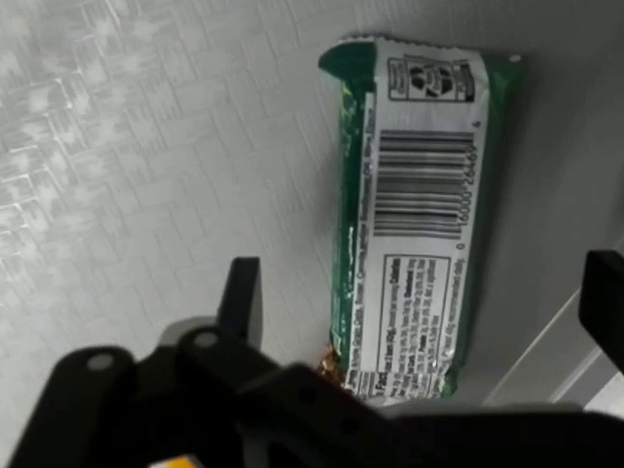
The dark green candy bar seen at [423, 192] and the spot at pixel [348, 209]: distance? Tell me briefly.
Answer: Around 2.1 centimetres.
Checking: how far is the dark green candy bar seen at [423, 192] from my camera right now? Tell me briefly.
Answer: The depth is 16.4 centimetres.
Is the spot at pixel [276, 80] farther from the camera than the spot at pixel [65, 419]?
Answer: yes
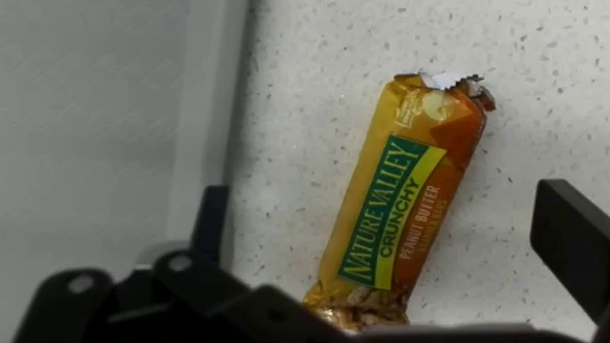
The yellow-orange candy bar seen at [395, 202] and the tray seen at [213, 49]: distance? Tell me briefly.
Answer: Around 9.7 centimetres.
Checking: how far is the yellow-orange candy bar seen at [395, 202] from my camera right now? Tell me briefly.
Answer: The depth is 23.5 centimetres.
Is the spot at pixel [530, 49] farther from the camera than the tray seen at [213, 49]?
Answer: yes
